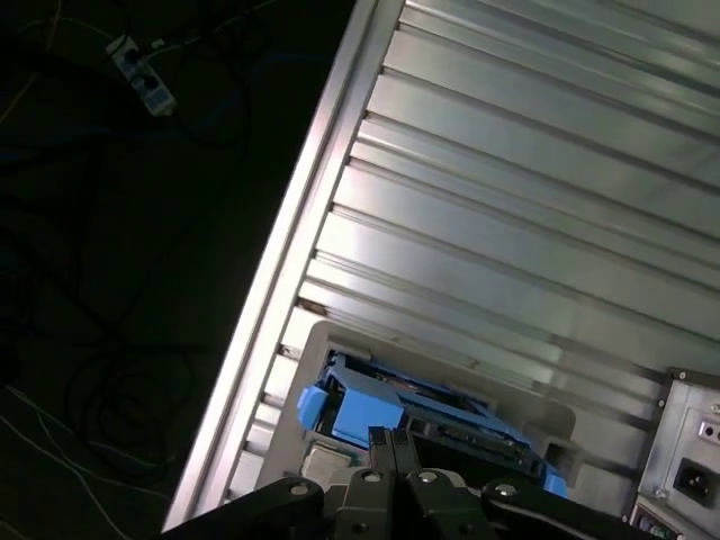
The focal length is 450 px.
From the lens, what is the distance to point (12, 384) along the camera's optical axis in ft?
3.83

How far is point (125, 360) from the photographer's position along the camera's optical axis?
3.851 ft

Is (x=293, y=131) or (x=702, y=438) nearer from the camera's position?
(x=702, y=438)

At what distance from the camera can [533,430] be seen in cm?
32.6

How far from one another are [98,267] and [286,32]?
818 mm

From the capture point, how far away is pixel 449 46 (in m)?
0.36

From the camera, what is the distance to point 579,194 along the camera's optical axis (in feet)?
1.18

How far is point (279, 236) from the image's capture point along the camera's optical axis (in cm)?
35.3

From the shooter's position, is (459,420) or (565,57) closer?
(459,420)

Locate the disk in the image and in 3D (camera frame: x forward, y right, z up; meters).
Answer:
(451, 420), at (0.209, 0.043, -0.068)

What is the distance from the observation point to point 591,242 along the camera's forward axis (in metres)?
0.36

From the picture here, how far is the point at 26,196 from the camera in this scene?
3.823 feet

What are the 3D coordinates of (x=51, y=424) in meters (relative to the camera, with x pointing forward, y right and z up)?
(1.172, -0.823, -0.397)

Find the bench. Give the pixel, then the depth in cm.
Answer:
[506, 203], 35.9 cm

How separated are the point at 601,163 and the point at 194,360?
1.08 metres

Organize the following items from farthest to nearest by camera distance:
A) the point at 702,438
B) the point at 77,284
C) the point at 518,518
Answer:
the point at 77,284, the point at 702,438, the point at 518,518

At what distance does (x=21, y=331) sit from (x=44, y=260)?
0.20m

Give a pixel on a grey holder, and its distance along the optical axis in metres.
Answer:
(506, 397), 0.348 metres

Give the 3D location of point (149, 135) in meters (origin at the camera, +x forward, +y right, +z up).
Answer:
(1.192, -0.570, 0.378)

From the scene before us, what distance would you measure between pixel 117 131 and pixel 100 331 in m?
0.54
